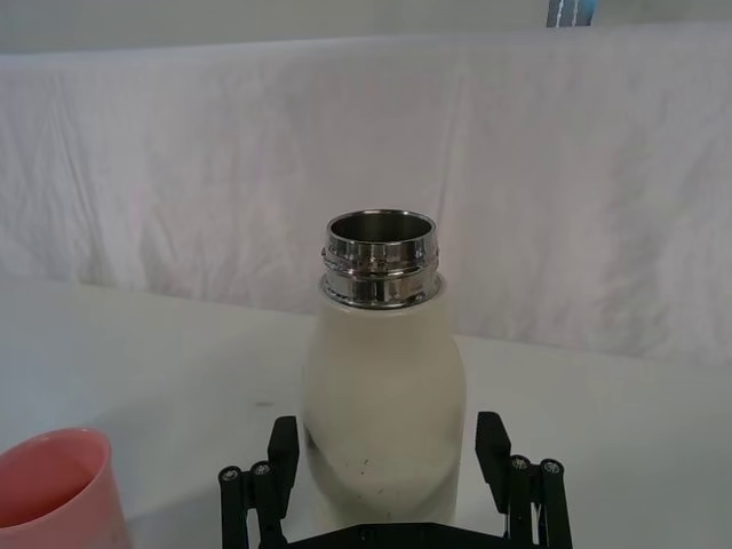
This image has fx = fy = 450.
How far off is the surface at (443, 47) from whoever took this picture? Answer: Approximately 45.5cm.
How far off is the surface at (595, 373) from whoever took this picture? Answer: Approximately 43.6cm.
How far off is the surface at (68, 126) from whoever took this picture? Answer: Approximately 62.5cm.
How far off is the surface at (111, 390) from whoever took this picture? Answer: Approximately 43.1cm.
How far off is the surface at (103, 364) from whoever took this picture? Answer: Approximately 47.1cm.
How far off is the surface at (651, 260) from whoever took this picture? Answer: Approximately 48.1cm.
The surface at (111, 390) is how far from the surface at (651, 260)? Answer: Approximately 56.9cm.
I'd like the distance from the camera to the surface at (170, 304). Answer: Approximately 58.8cm.
